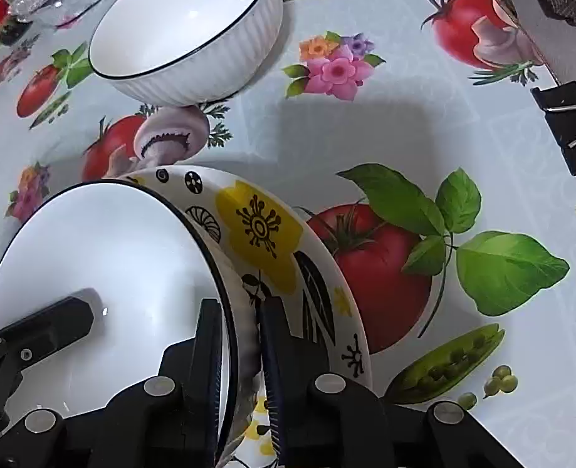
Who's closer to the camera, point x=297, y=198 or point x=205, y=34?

Point x=297, y=198.

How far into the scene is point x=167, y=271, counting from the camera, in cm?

14.5 cm.

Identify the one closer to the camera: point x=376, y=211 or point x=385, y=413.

Point x=385, y=413.

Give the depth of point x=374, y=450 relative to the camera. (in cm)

6.1 cm.

